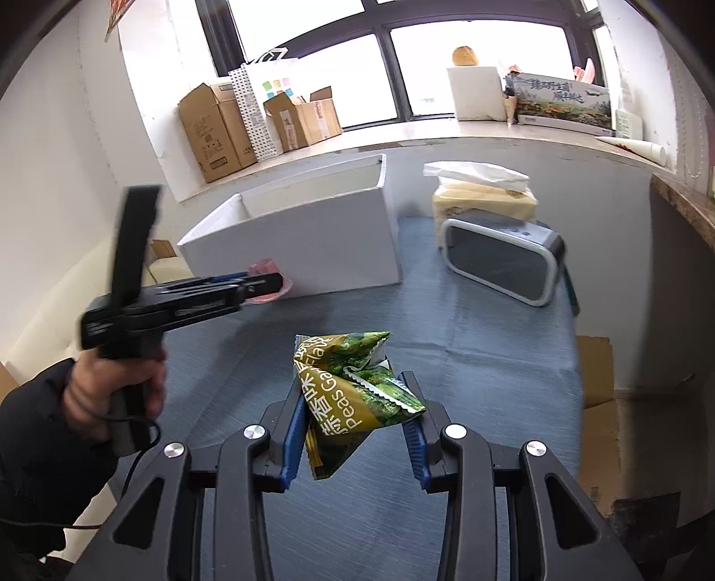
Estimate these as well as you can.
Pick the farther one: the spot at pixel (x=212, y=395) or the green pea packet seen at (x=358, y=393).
spot at pixel (x=212, y=395)
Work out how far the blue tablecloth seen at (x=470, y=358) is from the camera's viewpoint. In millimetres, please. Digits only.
220
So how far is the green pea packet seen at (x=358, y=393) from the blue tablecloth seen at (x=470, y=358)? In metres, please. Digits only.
0.162
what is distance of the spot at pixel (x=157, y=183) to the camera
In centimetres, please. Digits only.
79.7
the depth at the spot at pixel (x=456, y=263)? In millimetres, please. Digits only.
302
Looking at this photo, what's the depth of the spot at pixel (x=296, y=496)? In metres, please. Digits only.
0.165
